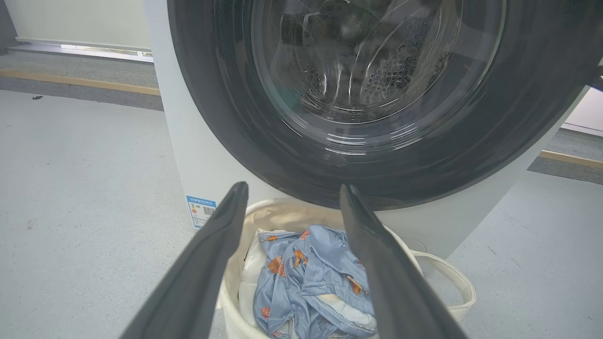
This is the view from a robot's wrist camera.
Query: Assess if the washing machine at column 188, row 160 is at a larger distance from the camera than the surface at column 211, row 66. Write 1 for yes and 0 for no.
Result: 1
